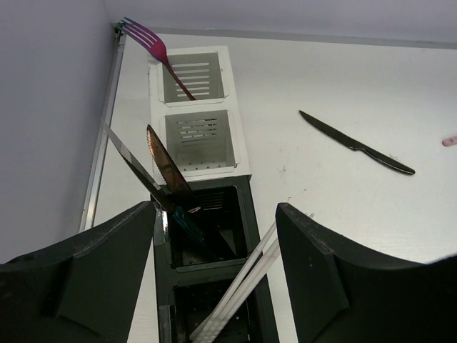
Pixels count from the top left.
the white caddy seen at (239,131) camera depth: 32.5 cm
the white caddy seen at (239,131) physical width: 10.6 cm
closer to camera (the pink fork vs the teal-handled knife seen at (184,223)): the teal-handled knife
nearer of the black caddy seen at (252,227) and the black knife seen at (356,143): the black caddy
